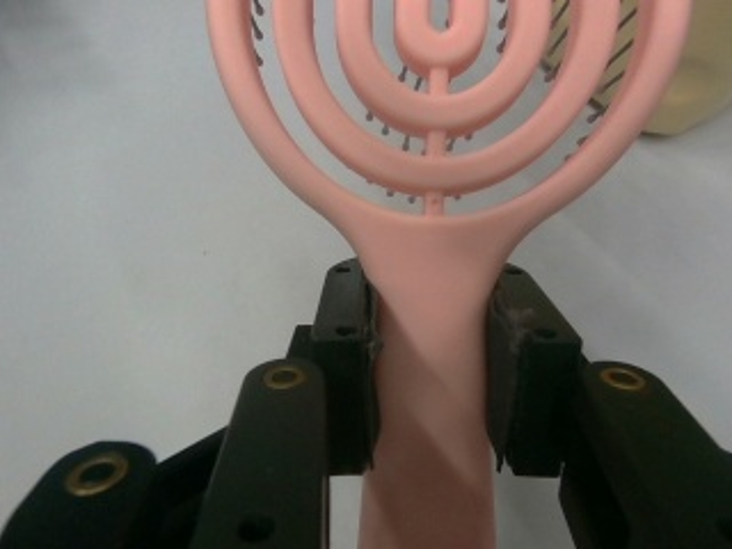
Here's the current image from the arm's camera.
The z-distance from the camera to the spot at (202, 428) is sixteen centimetres.
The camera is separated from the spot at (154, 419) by seventeen centimetres.
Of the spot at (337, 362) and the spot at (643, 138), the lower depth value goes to the spot at (337, 362).
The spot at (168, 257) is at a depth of nineteen centimetres.
